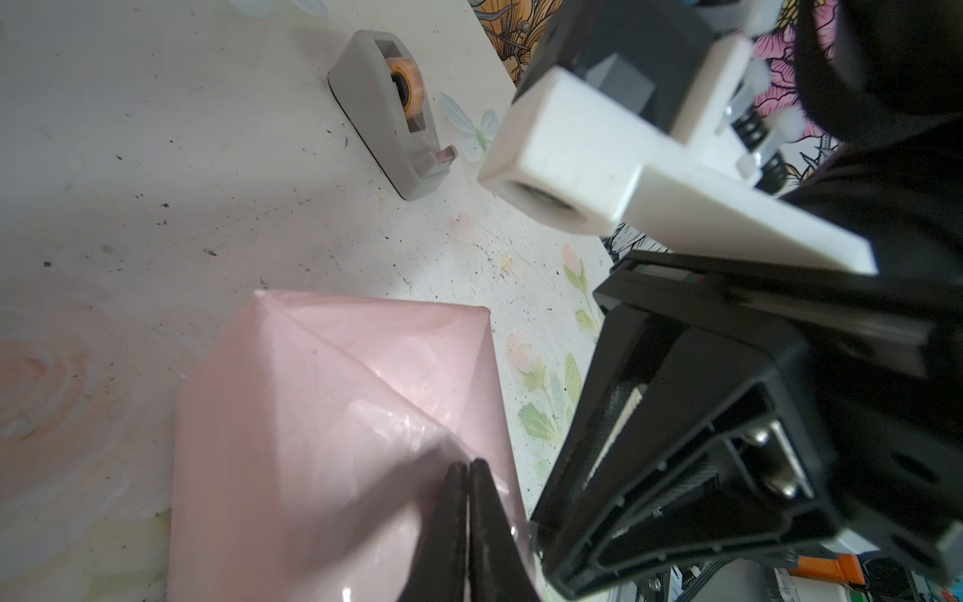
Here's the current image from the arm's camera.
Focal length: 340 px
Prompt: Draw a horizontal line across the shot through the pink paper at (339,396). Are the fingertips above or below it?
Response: Below.

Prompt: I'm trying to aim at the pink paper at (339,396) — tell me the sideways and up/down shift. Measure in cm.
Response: Left: 3 cm, then up: 3 cm.

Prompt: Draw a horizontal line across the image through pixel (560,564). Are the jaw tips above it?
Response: Yes.

